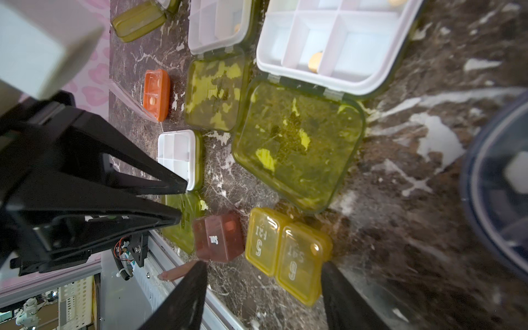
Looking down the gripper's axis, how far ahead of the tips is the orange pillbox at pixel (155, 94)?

221mm

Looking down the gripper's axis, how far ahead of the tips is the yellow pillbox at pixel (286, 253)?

20mm

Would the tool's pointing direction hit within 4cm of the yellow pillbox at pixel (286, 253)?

yes

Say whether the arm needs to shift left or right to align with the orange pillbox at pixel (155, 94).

left

